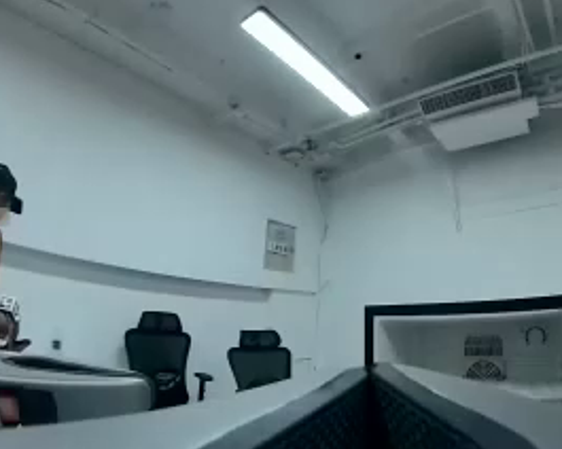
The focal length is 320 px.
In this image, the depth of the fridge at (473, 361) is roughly 2.1 feet.
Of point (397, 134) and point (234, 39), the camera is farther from point (397, 134).
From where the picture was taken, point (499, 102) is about 6.9 feet away.
